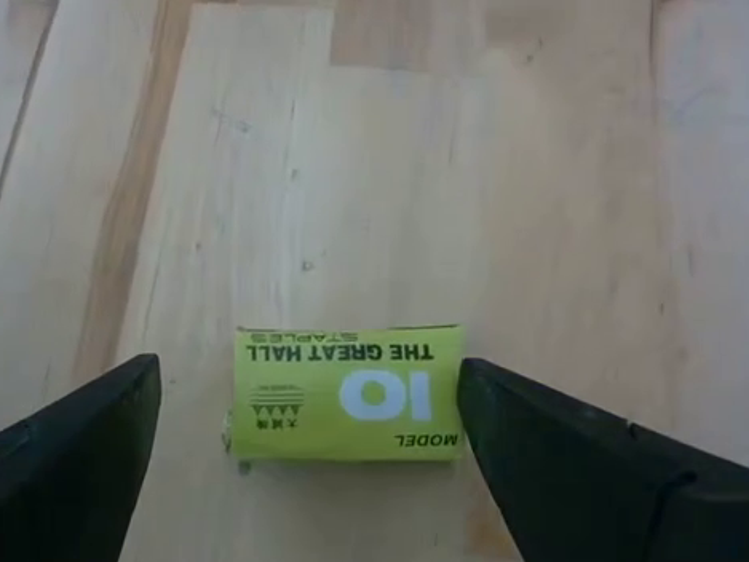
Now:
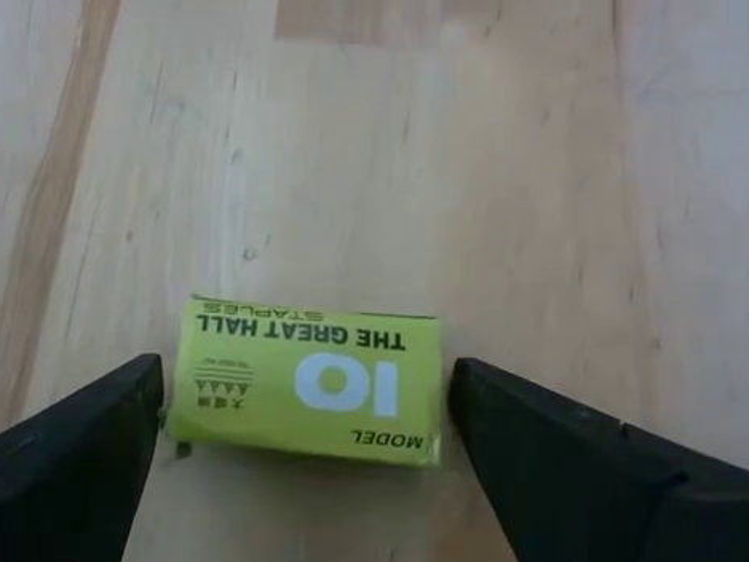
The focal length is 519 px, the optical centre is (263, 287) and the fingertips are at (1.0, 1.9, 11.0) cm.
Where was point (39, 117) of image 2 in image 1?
[115, 136]
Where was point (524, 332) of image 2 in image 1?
[551, 344]
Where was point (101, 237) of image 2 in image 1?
[172, 248]
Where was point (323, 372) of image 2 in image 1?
[364, 387]
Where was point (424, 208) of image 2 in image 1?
[462, 226]
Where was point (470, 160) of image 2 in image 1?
[506, 182]
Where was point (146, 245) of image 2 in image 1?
[213, 255]
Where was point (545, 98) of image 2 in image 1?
[583, 122]
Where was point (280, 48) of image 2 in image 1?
[334, 75]
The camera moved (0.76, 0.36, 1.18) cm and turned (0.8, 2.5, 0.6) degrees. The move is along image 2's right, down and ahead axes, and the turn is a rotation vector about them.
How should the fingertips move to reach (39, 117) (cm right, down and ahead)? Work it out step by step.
In image 1: (115, 136)
Lens distortion: small
Without the rotation = (115, 136) rotated by (-0.8, -2.5, -0.6) degrees = (89, 144)
Parallax in x = 89 - 39 = 50 px
Pixels from centre = 89 - 263 = -174 px
Depth = (focal length * move right - pixels from centre * move ahead) / parallax = (519 * 0.76 - (-174) * 1.18) / 50 = (394.44 - (-205.32)) / 50 = 599.76 / 50 = 12.0 cm
Right of the camera = (x - centre x) * depth / focal length = (39 - 263) * 12.0 / 519 = -5.2 cm
Down from the camera = (y - centre y) * depth / focal length = (117 - 287) * 12.0 / 519 = -3.9 cm
Offset = (right, down, depth) - fingertips = (-5.2, -3.9, 12.0) - (1.0, 1.9, 11.0) = (-6.2, -5.8, 1.0) cm
Between the fingers? no
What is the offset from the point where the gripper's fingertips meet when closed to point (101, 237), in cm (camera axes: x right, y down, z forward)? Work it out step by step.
In image 1: (172, 248)
Lens distortion: small
Without the rotation = (172, 248) rotated by (-0.8, -2.5, -0.6) degrees = (148, 256)
Parallax in x = 148 - 101 = 47 px
Pixels from centre = 148 - 263 = -115 px
Depth = (focal length * move right - pixels from centre * move ahead) / parallax = (519 * 0.76 - (-115) * 1.18) / 47 = (394.44 - (-135.7)) / 47 = 530.14 / 47 = 11.3 cm
Right of the camera = (x - centre x) * depth / focal length = (101 - 263) * 11.3 / 519 = -3.5 cm
Down from the camera = (y - centre y) * depth / focal length = (237 - 287) * 11.3 / 519 = -1.1 cm
Offset = (right, down, depth) - fingertips = (-3.5, -1.1, 11.3) - (1.0, 1.9, 11.0) = (-4.5, -3.0, 0.3) cm
Between the fingers? no
